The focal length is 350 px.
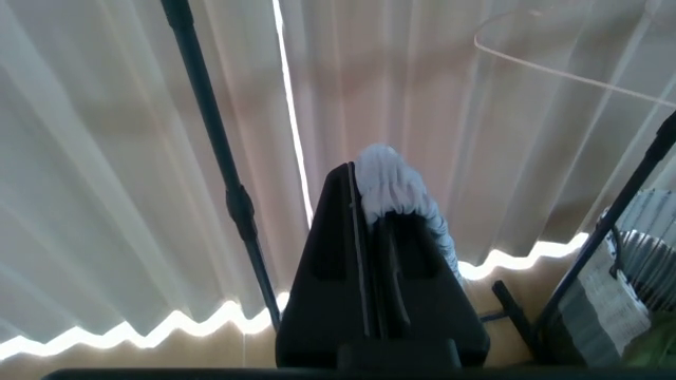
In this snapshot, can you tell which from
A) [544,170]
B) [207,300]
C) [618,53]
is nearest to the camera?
[618,53]

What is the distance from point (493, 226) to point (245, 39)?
0.975m

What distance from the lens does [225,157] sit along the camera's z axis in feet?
1.553

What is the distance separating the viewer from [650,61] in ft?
2.662

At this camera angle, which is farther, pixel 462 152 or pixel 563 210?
pixel 563 210

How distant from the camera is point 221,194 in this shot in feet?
2.870

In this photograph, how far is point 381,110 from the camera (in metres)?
0.796

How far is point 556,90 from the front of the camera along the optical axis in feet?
2.715

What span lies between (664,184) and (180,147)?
148.7 centimetres

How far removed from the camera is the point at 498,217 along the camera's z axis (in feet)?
3.721

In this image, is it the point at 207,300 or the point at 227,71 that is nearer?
the point at 227,71

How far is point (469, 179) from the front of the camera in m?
1.000

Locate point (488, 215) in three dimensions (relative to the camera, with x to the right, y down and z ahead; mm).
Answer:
(517, 81, 1125)

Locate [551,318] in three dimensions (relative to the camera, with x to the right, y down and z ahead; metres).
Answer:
(0.673, 0.390, 1.031)

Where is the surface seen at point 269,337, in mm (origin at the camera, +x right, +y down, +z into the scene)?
(-224, 517, 1203)

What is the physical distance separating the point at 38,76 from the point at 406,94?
2.397ft

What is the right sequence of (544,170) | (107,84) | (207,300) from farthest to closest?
(207,300) → (544,170) → (107,84)

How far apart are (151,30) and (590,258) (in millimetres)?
1102

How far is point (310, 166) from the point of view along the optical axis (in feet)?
2.881

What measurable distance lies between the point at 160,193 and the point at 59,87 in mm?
309

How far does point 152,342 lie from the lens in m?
1.212

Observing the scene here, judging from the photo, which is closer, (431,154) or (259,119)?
(259,119)

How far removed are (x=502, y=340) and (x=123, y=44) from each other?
4.287 feet
